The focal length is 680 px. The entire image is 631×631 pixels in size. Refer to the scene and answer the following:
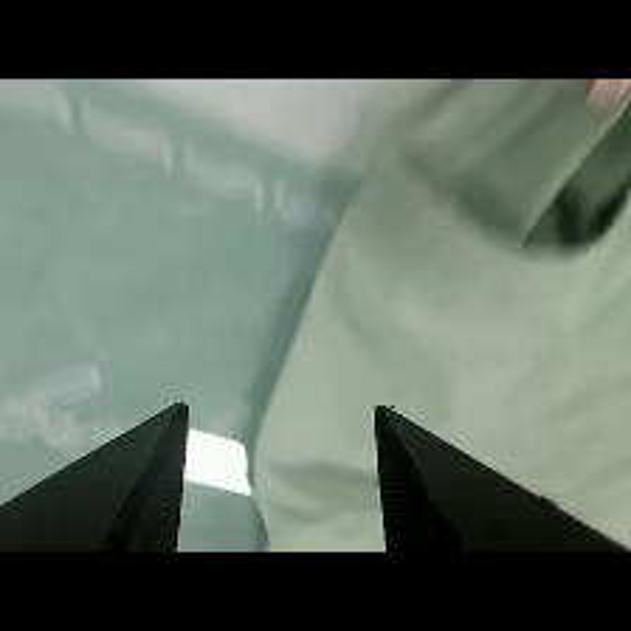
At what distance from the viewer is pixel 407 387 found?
11.78 inches

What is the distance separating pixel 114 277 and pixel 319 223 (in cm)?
7.6

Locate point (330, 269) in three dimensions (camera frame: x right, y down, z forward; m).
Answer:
(0.014, -0.022, 0.260)

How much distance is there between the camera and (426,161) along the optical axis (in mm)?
251

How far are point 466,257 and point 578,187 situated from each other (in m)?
0.06

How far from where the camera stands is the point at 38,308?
23.1 cm

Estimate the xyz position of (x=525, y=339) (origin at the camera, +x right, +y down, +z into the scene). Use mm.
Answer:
(105, 6, 307)

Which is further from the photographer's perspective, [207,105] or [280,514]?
[280,514]

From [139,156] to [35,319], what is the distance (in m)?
0.07

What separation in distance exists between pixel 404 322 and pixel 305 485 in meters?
0.09

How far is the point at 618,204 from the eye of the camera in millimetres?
287

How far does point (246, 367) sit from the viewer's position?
0.27 m

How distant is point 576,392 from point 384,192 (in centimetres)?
15.9

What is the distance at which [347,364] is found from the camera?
0.928 feet

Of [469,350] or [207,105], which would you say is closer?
[207,105]

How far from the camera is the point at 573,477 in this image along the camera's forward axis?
372 mm

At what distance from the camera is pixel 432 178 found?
0.26 meters

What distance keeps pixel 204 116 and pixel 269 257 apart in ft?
0.18

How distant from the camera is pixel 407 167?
0.25 metres

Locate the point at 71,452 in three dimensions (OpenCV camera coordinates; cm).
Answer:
(-8.6, 4.9, 26.3)
